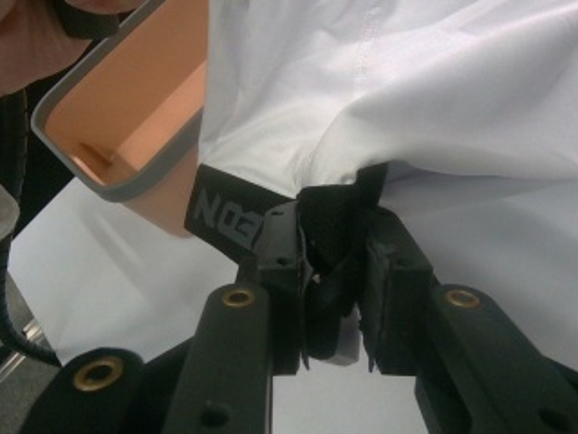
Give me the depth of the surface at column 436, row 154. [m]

About 0.121 metres

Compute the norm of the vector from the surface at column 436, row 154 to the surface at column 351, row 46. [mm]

About 67 millimetres

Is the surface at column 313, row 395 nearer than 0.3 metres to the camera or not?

Yes

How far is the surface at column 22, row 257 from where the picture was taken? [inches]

About 15.8 inches

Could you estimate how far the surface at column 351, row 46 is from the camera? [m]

About 0.160 metres

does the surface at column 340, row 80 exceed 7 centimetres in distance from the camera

Yes

